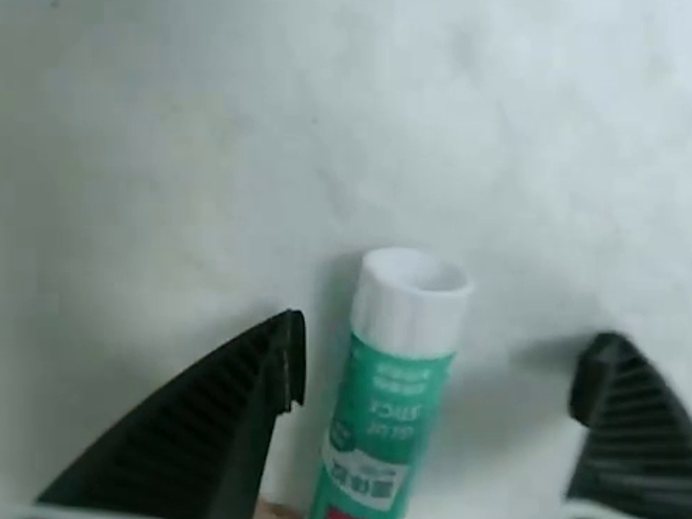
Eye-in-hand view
Prompt: What's the depth of the glue stick at pixel [393, 401] in this frame? (Unit: centimetres) No need to be exact. Tell me briefly.
Response: Along the camera's viewing axis, the glue stick at pixel [393, 401] is 13cm out.

Prompt: What depth would a depth sensor at the camera report for the spot at [240, 188]? (Unit: centimetres) No need to be exact. Tell me briefly.
Response: From the lens, the spot at [240, 188] is about 13cm away.

Prompt: Find the depth of the spot at [602, 211]. (Unit: centimetres) No need to be exact. Tell me briefly.
Response: The spot at [602, 211] appears at a camera distance of 13cm.

Prompt: For this image, determine the depth of the spot at [265, 199]. (Unit: centimetres) No need to be exact. Tell me briefly.
Response: From the lens, the spot at [265, 199] is about 13cm away.

Prompt: Estimate how far the spot at [247, 195] lies from the glue stick at pixel [393, 401] in the physical scene. (Unit: centimetres) No need to be exact. Tell me briefly.
Response: The distance from the glue stick at pixel [393, 401] to the spot at [247, 195] is 5cm.

Prompt: 8cm — is the spot at [538, 152] closer than that to the camera? Yes or no?
Response: no

